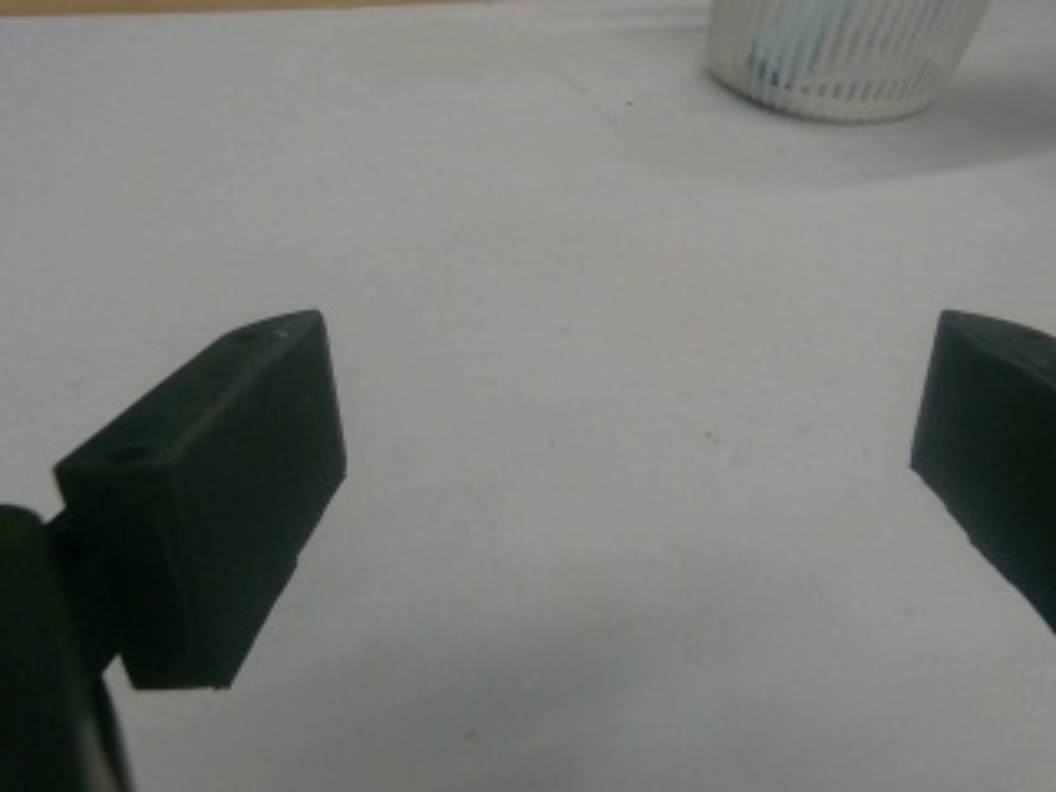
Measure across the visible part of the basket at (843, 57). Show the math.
Physical size ≈ 11.9 cm
Edge pixels: (707, 61), (958, 61)
Apparent size = 958 - 707 = 251 px
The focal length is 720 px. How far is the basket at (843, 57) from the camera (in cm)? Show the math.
Depth = focal length × physical size / apparent size = 720 × 11.9 / 251 = 34.1 cm
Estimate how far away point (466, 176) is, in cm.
27.0
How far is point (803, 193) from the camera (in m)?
0.292
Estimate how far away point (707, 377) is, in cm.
20.9
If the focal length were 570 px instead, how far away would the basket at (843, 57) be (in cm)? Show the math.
Depth = focal length × physical size / apparent size = 570 × 11.9 / 251 = 27.0 cm
